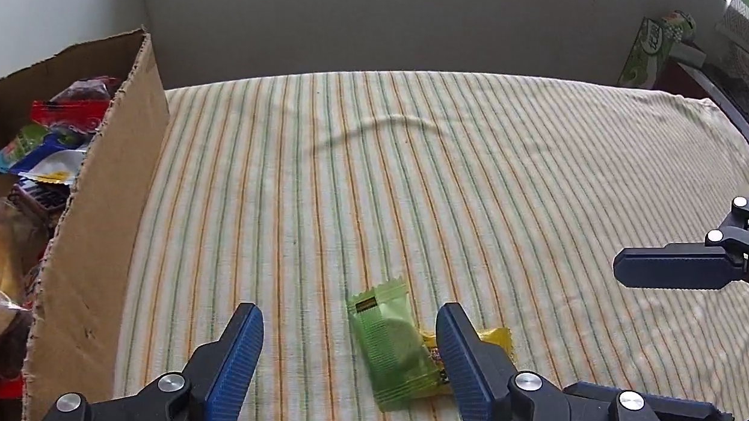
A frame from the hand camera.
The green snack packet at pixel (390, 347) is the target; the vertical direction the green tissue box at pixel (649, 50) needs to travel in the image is down.
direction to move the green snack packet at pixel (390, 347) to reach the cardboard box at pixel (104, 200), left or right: left
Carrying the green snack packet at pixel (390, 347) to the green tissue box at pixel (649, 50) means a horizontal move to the right in the frame.
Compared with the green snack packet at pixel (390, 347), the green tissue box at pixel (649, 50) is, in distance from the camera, farther.
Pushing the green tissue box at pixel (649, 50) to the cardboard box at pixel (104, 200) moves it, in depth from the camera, closer
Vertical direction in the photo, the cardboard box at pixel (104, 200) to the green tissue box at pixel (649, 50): up.
